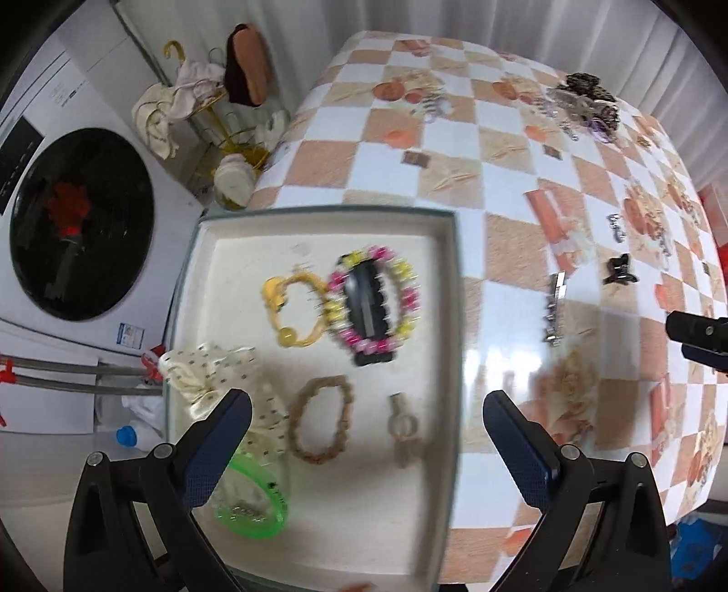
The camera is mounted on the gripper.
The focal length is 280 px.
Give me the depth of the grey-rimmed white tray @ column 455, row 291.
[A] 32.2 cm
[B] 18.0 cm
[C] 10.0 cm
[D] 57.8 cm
[B] 18.0 cm

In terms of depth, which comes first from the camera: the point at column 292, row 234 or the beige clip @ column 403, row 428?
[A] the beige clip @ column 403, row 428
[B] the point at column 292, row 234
[A] the beige clip @ column 403, row 428

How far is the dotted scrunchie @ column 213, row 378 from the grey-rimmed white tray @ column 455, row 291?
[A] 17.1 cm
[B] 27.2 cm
[A] 17.1 cm

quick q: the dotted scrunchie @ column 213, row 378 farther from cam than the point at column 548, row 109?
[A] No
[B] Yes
[A] No

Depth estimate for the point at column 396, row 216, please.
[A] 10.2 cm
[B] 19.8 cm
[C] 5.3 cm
[B] 19.8 cm

